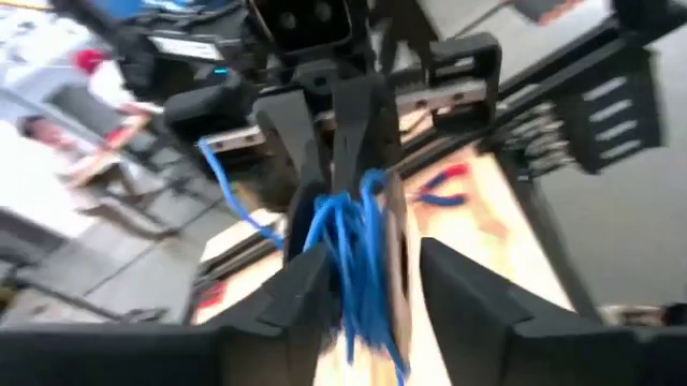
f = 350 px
<question>Determine how far the end effector tips are from the coil at (354, 257). [centimetres] Tell me briefly.</question>
<answer>roughly 0.9 centimeters</answer>
